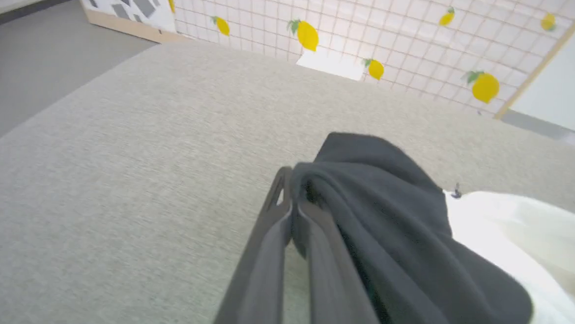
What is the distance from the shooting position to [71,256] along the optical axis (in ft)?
0.557

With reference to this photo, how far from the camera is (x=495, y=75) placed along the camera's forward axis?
671 millimetres

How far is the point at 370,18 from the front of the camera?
2.262 ft

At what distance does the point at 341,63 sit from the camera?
81.1 cm

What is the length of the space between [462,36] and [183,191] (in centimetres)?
79.5

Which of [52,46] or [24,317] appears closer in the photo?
[24,317]

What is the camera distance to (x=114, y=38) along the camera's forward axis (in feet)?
3.475

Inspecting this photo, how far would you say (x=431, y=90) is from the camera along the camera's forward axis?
0.766 m

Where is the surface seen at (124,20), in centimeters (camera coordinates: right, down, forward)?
(-70.0, -60.8, 100.1)

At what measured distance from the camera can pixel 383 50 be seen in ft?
2.423

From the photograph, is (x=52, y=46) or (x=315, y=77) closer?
(x=315, y=77)

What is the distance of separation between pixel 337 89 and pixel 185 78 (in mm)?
209

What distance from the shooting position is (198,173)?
0.224m

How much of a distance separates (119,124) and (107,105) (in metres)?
0.044

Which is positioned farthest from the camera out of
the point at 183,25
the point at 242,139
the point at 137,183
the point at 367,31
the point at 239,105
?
the point at 183,25

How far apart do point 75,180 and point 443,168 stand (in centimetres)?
35.5

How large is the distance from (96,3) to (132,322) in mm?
1355

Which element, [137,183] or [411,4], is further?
[411,4]

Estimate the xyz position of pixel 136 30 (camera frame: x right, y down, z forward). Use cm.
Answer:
(-65.7, -57.0, 101.8)

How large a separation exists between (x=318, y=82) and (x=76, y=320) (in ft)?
1.119

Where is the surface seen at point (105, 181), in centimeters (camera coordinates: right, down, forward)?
(-16.2, 1.7, 21.2)

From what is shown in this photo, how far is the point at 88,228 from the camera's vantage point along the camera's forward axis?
18.4 cm

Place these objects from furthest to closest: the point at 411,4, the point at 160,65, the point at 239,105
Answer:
the point at 411,4, the point at 160,65, the point at 239,105
